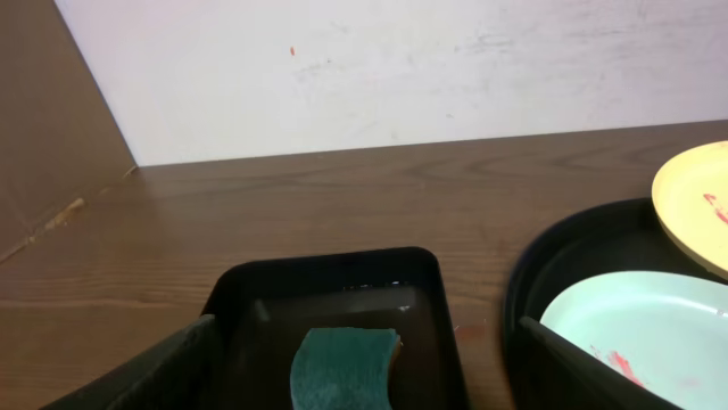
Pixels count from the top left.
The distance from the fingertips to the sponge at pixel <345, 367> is 16.2 cm.
